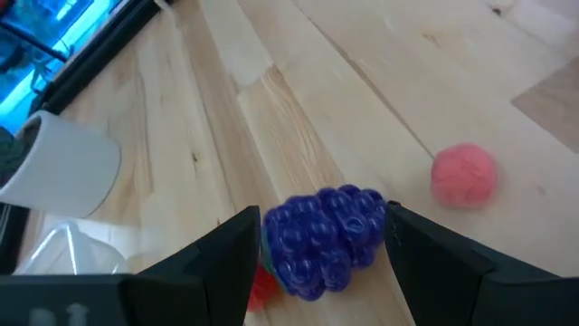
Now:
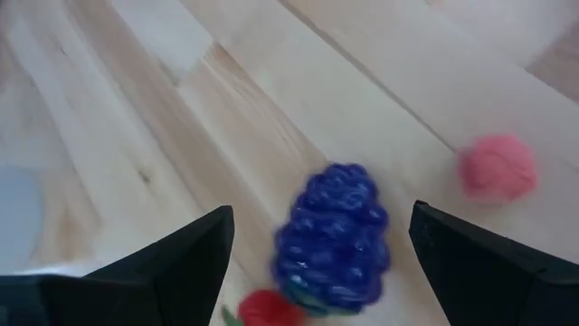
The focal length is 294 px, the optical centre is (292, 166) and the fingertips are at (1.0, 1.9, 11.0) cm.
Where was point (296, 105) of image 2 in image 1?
[321, 116]
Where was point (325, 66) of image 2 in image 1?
[349, 88]
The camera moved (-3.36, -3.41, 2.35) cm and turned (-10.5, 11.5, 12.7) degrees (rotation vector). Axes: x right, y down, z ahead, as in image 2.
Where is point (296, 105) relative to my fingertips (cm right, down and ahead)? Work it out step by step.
Match in image 1: (321, 116)
Lens distortion: small
Corrected for the turn = (321, 116) rotated by (10.5, -11.5, -12.7) degrees = (243, 59)
Shift in x = 243 − 296 = -53 px
Pixels from centre = 243 − 292 = -49 px
Depth = (focal length × move right − pixels from centre × move ahead) ÷ shift = (294 × (-3.36) − (-49) × 2.35) ÷ (-53) = (-987.84 − (-115.15)) ÷ (-53) = -872.69 ÷ (-53) = 16.5 cm
Right of the camera = (x − centre x) × depth ÷ focal length = (296 − 292) × 16.5 ÷ 294 = 0.2 cm
Down from the camera = (y − centre y) × depth ÷ focal length = (105 − 166) × 16.5 ÷ 294 = -3.4 cm
From the fingertips = (right, down, depth) − fingertips = (0.2, -3.4, 16.5) − (1.0, 1.9, 11.0) = (-0.8, -5.3, 5.5) cm
Between the fingers? no
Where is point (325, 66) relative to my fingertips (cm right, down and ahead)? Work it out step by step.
Match in image 1: (349, 88)
Lens distortion: small
Corrected for the turn = (349, 88) rotated by (10.5, -11.5, -12.7) degrees = (266, 24)
Shift in x = 266 − 325 = -59 px
Pixels from centre = 266 − 292 = -26 px
Depth = (focal length × move right − pixels from centre × move ahead) ÷ shift = (294 × (-3.36) − (-26) × 2.35) ÷ (-59) = (-987.84 − (-61.1)) ÷ (-59) = -926.74 ÷ (-59) = 15.7 cm
Right of the camera = (x − centre x) × depth ÷ focal length = (325 − 292) × 15.7 ÷ 294 = 1.8 cm
Down from the camera = (y − centre y) × depth ÷ focal length = (66 − 166) × 15.7 ÷ 294 = -5.3 cm
From the fingertips = (right, down, depth) − fingertips = (1.8, -5.3, 15.7) − (1.0, 1.9, 11.0) = (0.8, -7.2, 4.7) cm
Between the fingers? no
